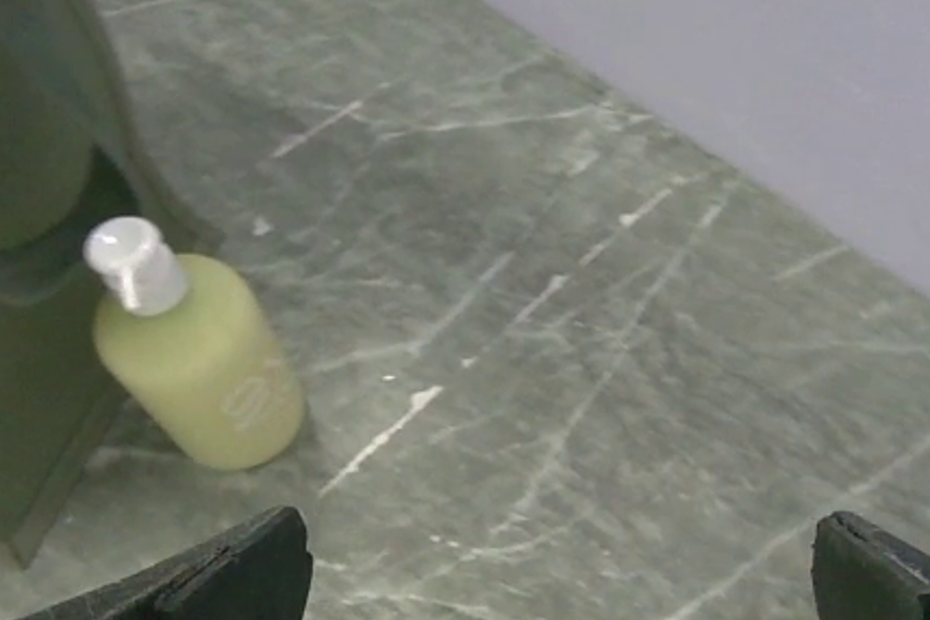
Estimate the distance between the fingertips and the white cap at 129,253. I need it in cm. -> About 30.8 centimetres.
